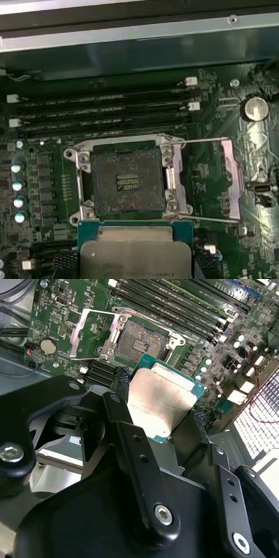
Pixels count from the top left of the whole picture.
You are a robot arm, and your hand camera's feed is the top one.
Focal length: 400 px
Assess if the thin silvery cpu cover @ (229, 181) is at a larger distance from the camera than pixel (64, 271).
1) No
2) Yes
2
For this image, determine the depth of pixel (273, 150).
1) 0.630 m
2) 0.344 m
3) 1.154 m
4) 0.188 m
2
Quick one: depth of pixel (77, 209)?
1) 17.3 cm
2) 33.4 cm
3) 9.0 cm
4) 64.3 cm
2
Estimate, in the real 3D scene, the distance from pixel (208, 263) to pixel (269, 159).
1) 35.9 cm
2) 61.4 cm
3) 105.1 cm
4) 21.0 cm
4
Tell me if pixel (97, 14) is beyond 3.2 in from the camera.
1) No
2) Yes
2
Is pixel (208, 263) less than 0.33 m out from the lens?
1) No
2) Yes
2
